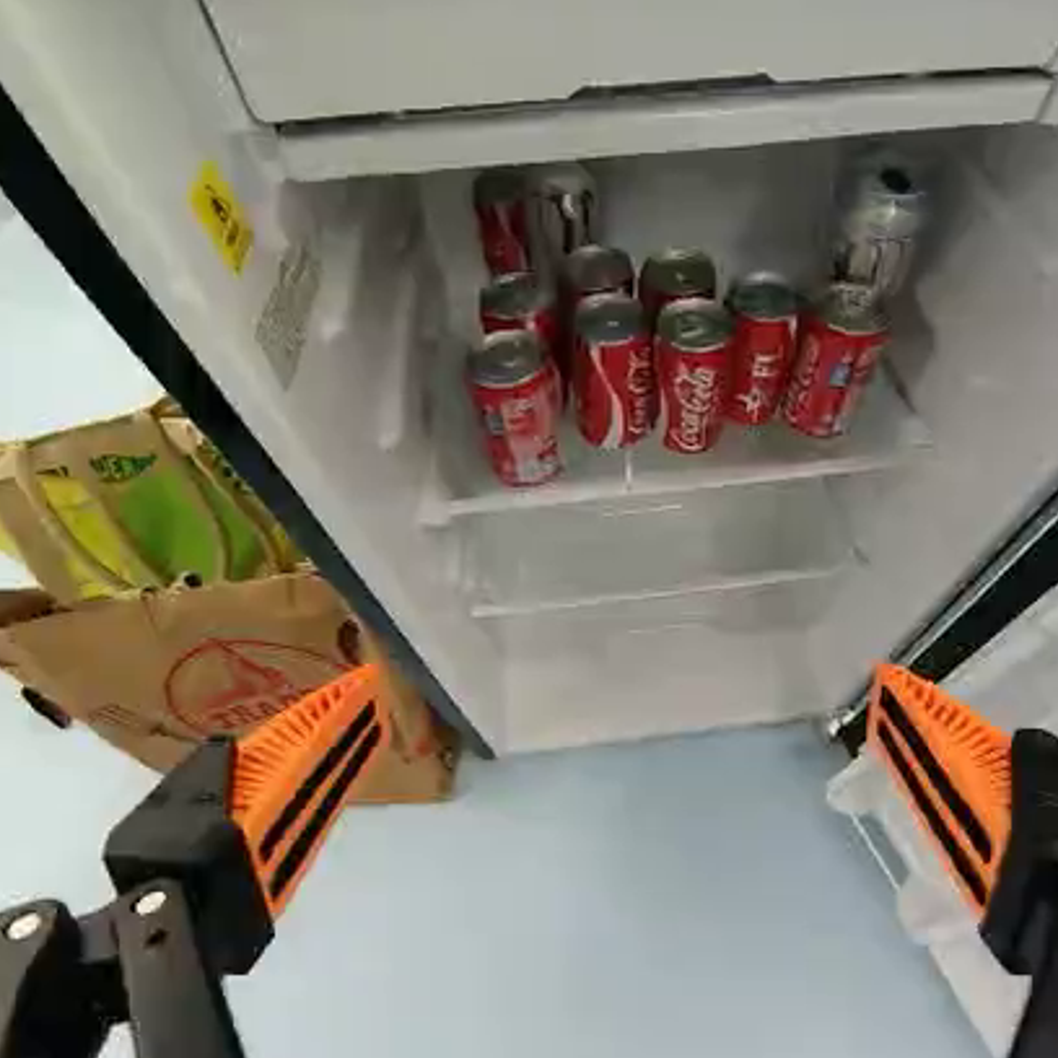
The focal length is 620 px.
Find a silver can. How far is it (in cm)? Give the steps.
Location: (882, 195)
Endpoints: (837, 207), (921, 235)
Size in the image = sqrt((921 - 837)**2 + (235 - 207)**2) = 89 px
Physical size ~ 5.8 cm
Depth = focal length * physical size / size in the image = 620 * 5.8 / 89 = 40.4 cm
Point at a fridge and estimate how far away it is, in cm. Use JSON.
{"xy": [242, 105], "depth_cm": 23.2}
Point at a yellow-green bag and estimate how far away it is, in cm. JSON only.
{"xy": [110, 506], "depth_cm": 72.0}
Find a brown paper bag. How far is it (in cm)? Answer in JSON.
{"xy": [162, 672], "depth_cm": 56.3}
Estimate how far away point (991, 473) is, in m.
0.41
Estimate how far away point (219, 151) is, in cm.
22.5
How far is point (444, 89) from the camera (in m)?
0.24
